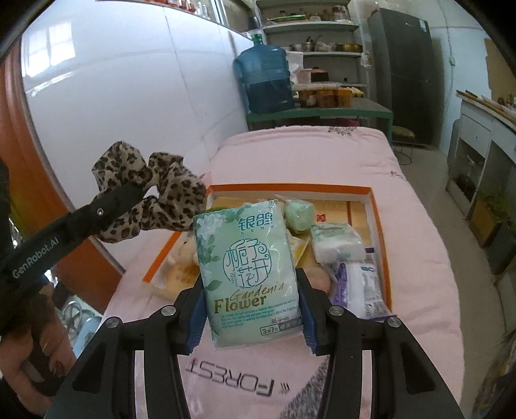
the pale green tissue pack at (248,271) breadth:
4.9 cm
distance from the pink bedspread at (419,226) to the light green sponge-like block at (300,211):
21.3 cm
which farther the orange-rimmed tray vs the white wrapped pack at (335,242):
The orange-rimmed tray
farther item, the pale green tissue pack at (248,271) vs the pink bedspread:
The pink bedspread
